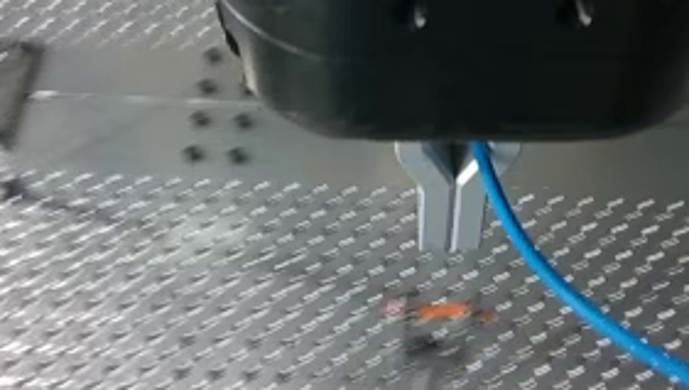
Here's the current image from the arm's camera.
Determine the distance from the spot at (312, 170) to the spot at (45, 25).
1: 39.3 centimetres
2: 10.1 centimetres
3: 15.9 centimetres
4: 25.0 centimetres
4: 25.0 centimetres
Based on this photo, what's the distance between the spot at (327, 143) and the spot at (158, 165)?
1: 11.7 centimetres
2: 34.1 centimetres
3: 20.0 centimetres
1: 11.7 centimetres
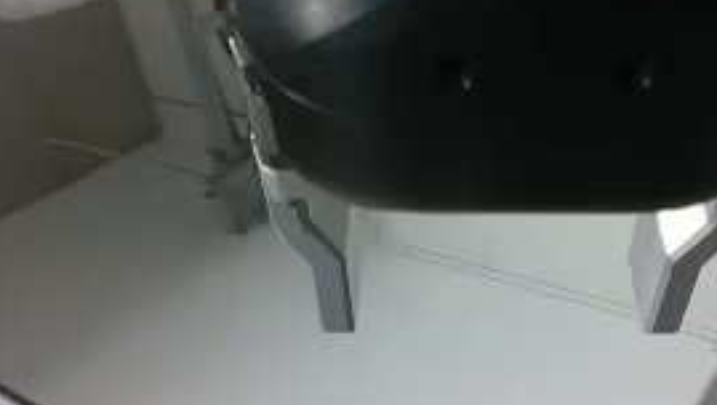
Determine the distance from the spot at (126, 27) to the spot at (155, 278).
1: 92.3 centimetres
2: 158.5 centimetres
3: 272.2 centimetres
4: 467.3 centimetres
1: 92.3 centimetres
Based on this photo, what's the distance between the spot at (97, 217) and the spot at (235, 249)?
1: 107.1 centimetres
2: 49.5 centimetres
2: 49.5 centimetres
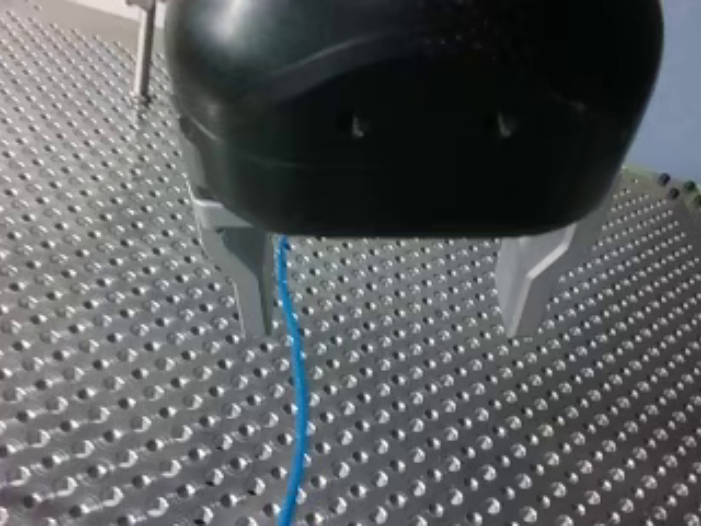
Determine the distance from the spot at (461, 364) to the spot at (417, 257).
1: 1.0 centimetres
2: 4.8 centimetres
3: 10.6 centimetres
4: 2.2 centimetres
3: 10.6 centimetres
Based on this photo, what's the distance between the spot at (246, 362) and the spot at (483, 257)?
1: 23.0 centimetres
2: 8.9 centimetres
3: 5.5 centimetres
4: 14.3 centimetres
1: 23.0 centimetres
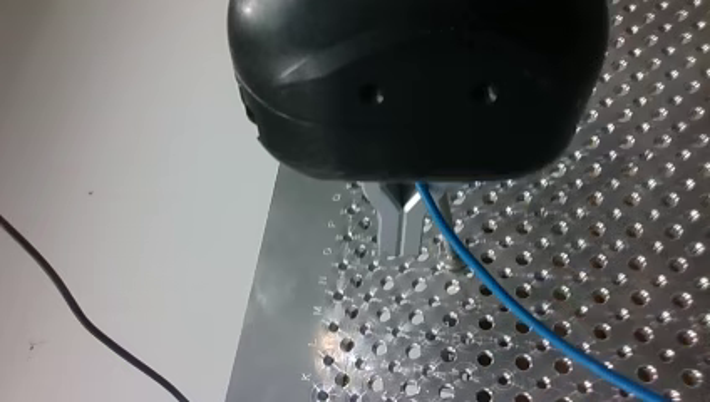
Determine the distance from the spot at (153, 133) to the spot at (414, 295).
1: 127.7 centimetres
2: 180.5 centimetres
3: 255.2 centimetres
1: 127.7 centimetres
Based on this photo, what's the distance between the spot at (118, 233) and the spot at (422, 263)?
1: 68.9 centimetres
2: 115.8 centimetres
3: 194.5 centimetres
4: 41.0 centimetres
2: 115.8 centimetres
